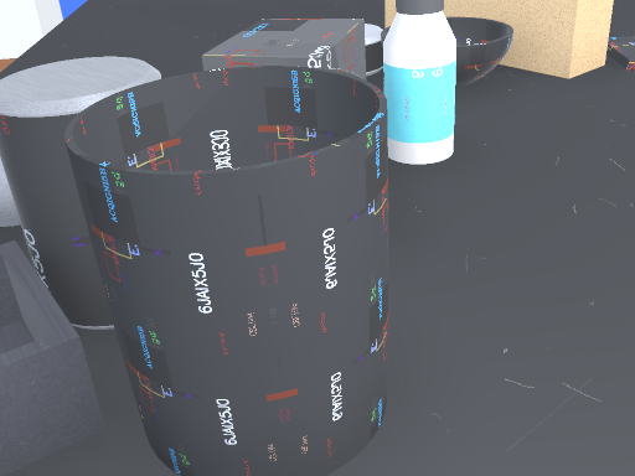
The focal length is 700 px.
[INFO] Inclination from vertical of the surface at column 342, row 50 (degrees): 0°
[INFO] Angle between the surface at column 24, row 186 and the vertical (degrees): 0°
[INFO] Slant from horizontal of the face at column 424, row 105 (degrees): 90°
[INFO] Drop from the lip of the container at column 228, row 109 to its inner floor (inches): 4.4 inches
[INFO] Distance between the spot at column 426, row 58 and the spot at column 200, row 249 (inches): 11.4 inches
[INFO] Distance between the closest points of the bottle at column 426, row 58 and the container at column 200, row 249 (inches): 7.4 inches
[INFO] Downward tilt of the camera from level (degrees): 29°
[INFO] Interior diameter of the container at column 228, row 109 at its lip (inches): 3.8 inches
